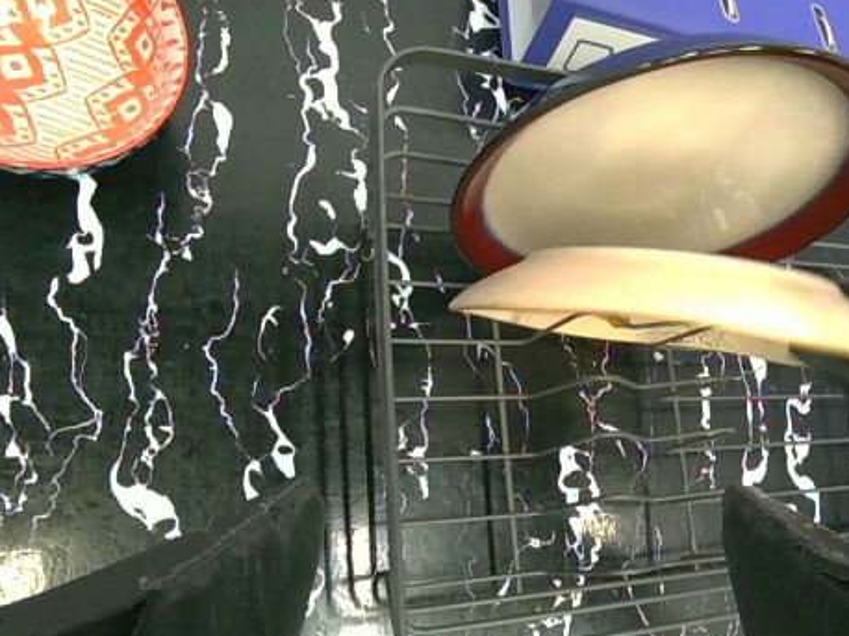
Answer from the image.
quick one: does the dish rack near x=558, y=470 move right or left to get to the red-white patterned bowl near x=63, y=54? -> left
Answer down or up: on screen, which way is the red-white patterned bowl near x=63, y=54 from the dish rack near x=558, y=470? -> up
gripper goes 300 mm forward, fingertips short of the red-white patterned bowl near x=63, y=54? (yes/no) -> no
